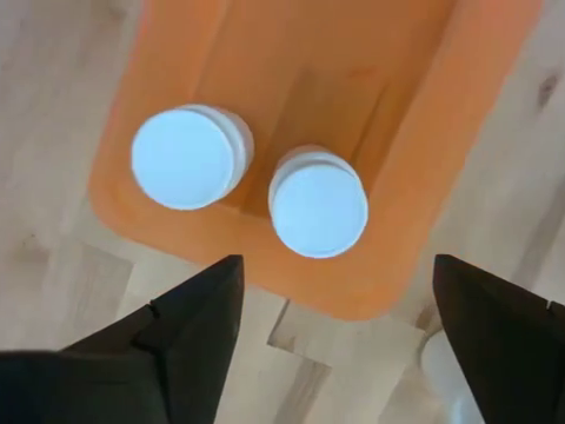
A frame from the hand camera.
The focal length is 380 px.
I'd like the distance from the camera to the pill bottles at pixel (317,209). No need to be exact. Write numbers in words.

Fourteen centimetres.

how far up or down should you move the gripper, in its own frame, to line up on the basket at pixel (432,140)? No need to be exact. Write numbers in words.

Two centimetres up.

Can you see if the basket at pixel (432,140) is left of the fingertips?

No.

